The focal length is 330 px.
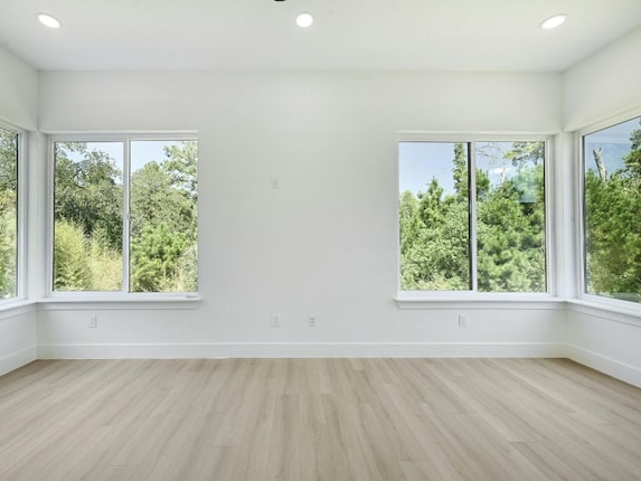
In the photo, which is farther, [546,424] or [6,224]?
[6,224]

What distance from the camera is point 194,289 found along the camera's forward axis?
11.2 ft

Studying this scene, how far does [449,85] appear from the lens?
11.5 feet

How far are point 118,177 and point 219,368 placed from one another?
2.23m

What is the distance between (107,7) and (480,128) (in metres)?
3.47

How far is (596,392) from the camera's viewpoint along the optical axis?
2707 millimetres

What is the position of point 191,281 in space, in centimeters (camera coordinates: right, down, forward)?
(-135, 43, 342)

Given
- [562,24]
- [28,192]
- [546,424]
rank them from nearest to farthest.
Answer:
[546,424] → [562,24] → [28,192]

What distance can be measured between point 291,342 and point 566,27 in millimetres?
3640

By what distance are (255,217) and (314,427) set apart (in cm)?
201

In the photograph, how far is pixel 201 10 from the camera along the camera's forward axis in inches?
97.2

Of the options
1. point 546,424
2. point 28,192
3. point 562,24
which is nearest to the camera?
point 546,424

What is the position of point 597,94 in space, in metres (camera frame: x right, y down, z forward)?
(2.56, -1.35, 3.19)

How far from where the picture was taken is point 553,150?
3.65 m

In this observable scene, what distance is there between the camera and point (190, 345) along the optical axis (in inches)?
130

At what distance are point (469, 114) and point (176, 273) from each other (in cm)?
347

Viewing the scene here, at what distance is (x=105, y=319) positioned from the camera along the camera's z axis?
10.7 feet

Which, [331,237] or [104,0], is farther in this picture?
[331,237]

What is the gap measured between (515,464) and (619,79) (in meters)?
3.25

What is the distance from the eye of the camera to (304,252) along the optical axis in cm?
340

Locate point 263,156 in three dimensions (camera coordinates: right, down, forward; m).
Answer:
(-0.59, -0.86, 3.39)

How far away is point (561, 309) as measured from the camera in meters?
3.51
